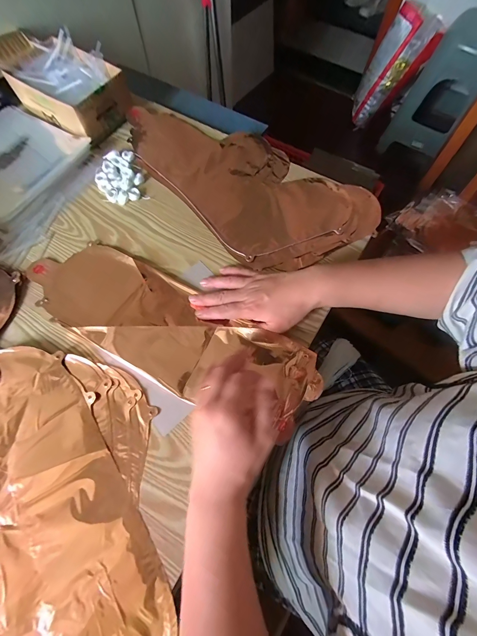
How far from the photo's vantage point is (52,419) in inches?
13.42

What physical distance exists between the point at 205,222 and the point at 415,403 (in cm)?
38.5

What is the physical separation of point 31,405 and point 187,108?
63.9 cm

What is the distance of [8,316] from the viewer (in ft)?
1.289

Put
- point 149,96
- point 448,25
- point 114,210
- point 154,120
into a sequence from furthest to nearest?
1. point 448,25
2. point 149,96
3. point 154,120
4. point 114,210

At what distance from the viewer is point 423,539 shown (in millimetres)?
187

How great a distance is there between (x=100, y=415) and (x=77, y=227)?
31.0 cm

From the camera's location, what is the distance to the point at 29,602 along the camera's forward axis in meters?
0.281

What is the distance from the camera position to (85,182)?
493mm

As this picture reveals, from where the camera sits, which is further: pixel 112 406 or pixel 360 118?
pixel 360 118

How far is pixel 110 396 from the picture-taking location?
352 millimetres

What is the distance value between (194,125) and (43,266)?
38.4 centimetres

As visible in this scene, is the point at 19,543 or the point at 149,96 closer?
the point at 19,543

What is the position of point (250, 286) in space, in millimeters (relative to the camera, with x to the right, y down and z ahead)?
(16, -42, 369)

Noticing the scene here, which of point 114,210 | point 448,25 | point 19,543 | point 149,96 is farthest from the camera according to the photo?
point 448,25

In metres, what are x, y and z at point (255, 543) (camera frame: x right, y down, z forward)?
(0.027, 0.359, 0.437)

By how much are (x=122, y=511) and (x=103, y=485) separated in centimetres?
3.5

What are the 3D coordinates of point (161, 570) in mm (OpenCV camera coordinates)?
(-80, 263, 286)

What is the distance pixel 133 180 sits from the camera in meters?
0.482

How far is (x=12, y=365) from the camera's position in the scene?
36.0cm

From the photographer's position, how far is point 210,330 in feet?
1.201

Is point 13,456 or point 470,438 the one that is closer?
point 470,438

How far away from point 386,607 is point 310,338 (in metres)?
0.255
